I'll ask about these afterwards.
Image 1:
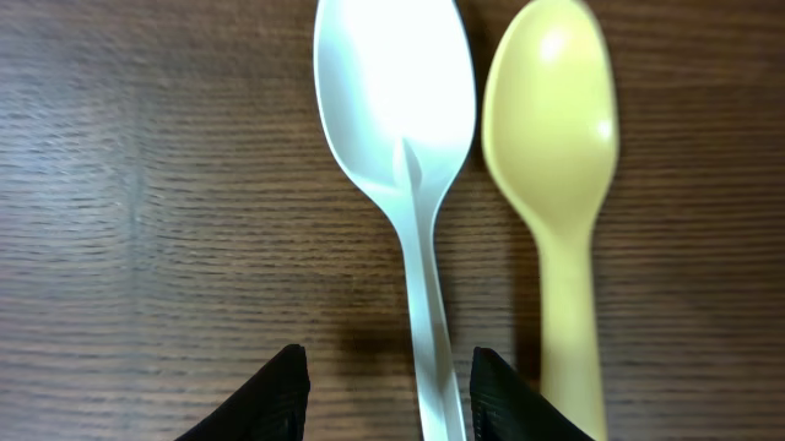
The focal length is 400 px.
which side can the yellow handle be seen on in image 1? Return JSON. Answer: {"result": "right"}
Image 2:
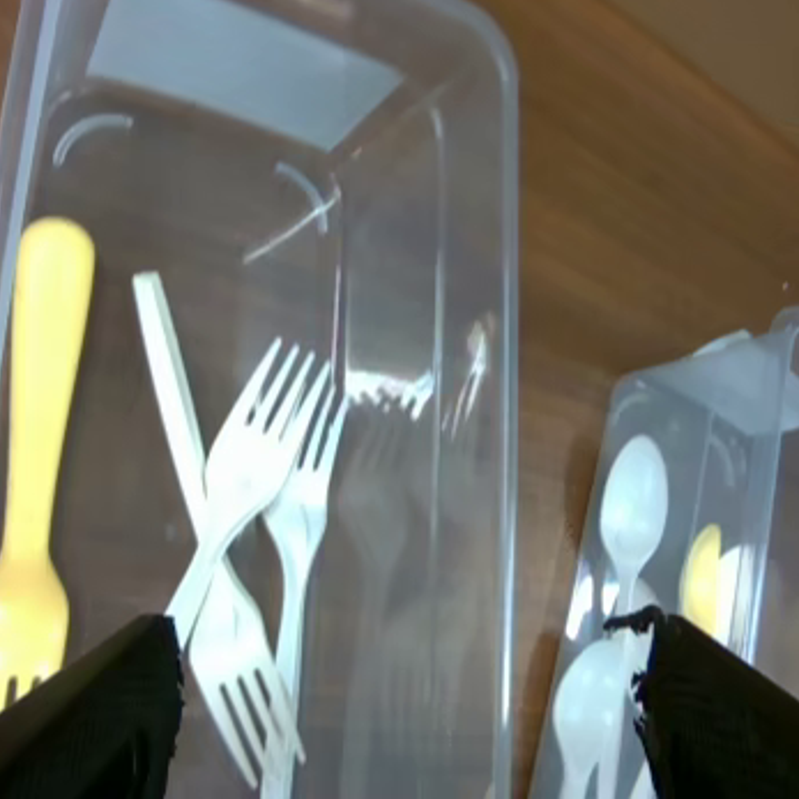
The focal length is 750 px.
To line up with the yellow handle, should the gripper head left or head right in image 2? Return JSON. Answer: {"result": "left"}
